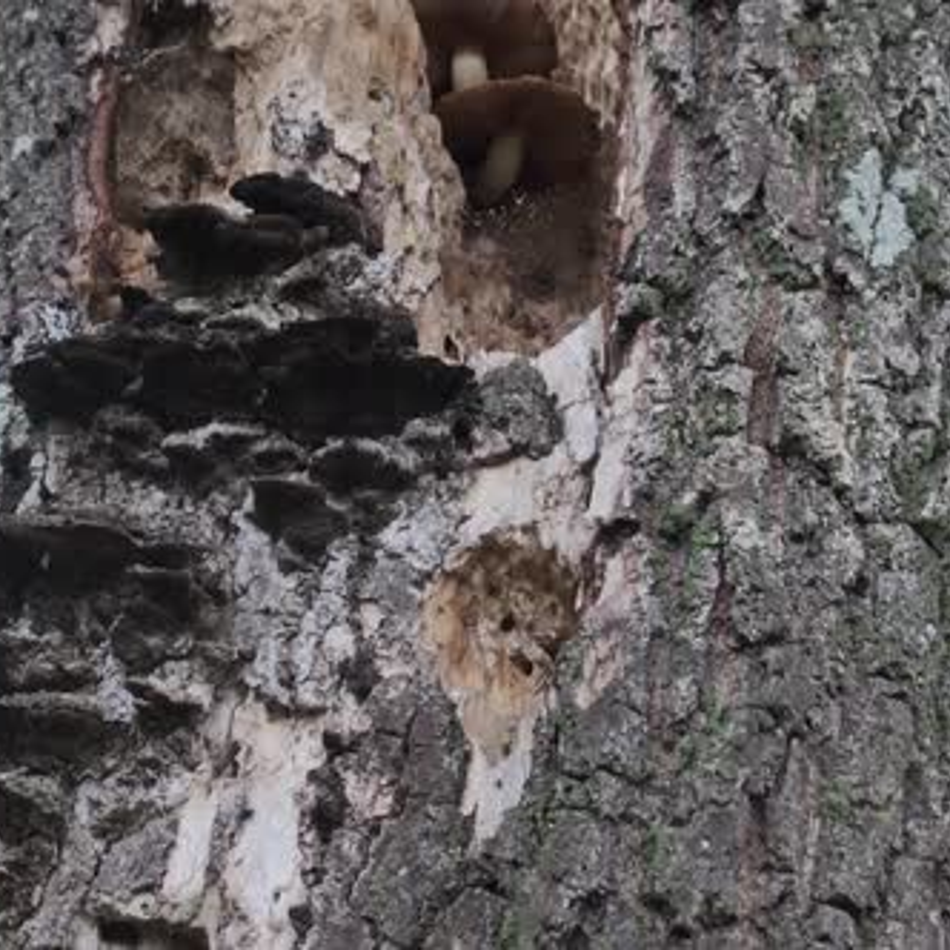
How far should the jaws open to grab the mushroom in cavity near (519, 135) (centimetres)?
7
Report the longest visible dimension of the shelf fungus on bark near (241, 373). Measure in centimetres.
18
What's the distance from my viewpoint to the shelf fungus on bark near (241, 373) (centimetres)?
119
